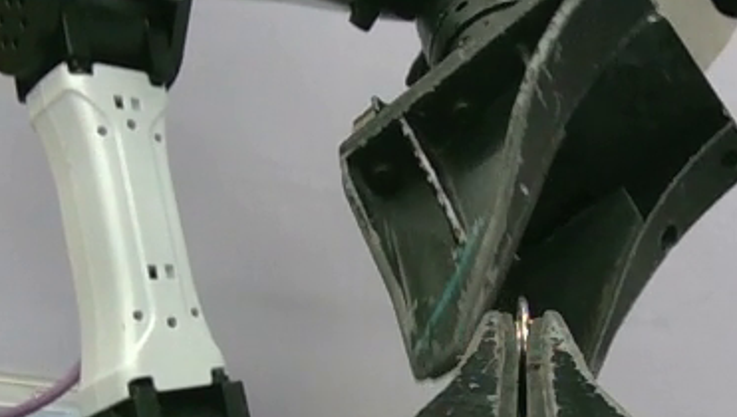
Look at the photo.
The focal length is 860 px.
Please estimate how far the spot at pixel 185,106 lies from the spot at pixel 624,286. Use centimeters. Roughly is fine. 58 cm
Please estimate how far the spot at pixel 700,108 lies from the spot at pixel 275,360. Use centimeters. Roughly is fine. 63 cm
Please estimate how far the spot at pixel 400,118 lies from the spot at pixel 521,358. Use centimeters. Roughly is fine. 14 cm
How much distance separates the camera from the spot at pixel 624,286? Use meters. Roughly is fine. 0.24 m
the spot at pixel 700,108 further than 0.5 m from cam no
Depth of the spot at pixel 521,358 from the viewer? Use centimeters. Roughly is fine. 12 cm
